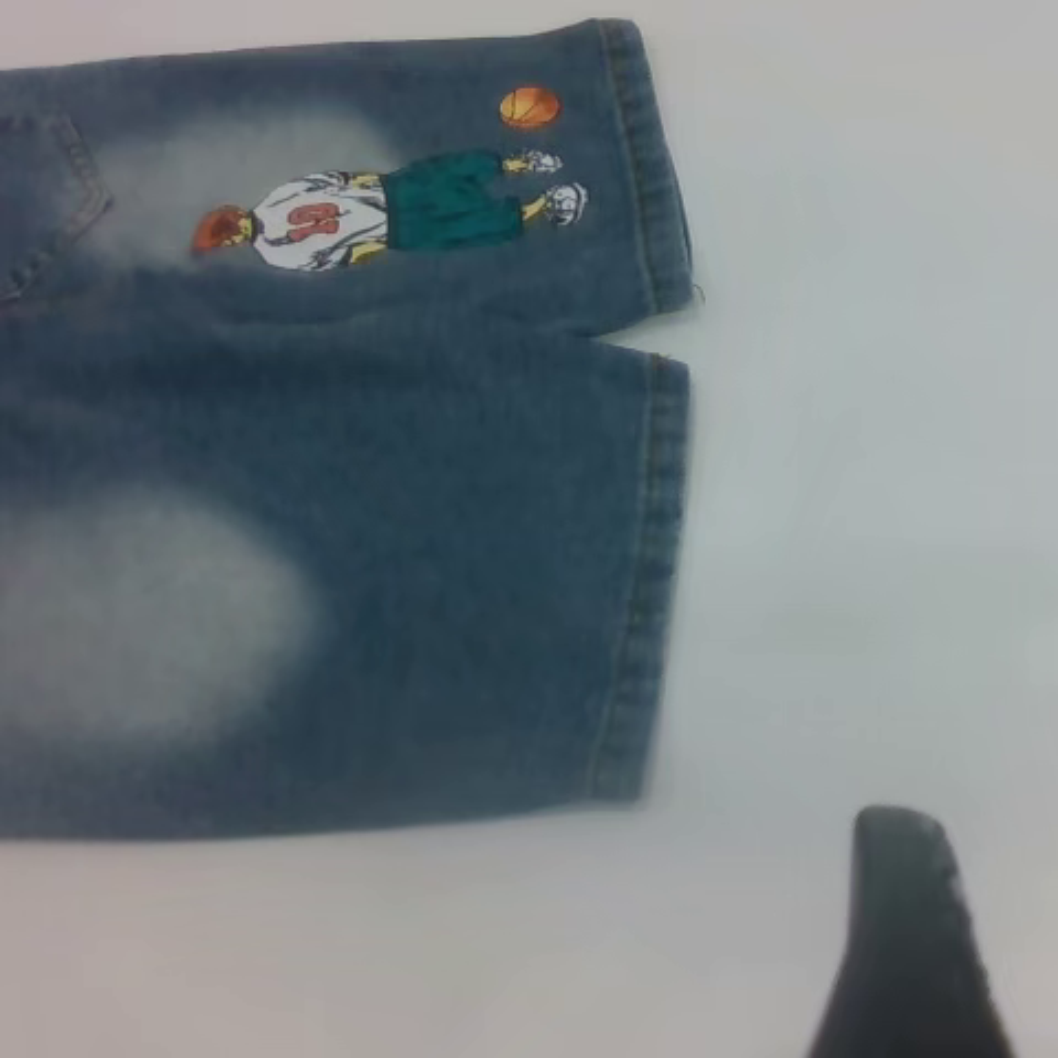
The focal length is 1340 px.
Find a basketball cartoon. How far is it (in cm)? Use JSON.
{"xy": [532, 104], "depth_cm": 62.1}
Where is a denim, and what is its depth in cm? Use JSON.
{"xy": [340, 497], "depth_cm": 50.1}
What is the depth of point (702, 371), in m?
0.527
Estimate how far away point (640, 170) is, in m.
0.590
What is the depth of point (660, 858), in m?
0.421
